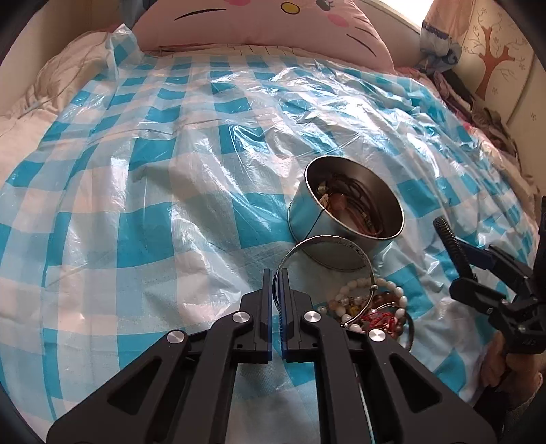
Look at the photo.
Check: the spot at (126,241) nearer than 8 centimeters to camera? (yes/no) No
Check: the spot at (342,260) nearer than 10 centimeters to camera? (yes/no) No
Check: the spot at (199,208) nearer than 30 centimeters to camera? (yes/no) Yes
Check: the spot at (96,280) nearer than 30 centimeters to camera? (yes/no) Yes
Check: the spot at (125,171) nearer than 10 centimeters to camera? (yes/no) No
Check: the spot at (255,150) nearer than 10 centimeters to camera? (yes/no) No
